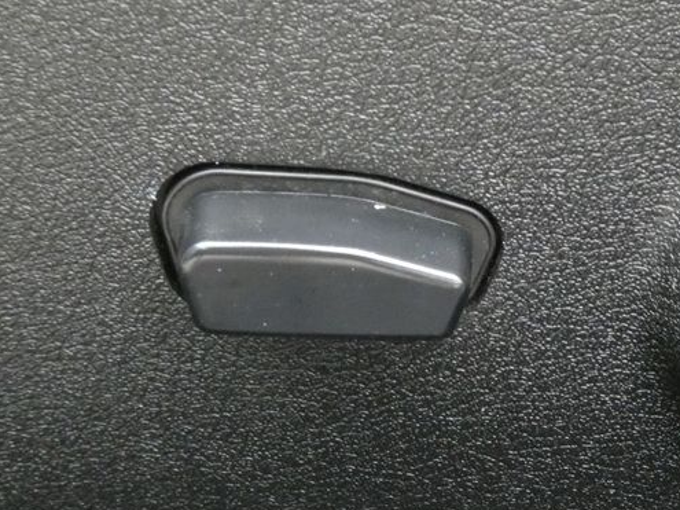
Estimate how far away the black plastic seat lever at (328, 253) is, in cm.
26.9
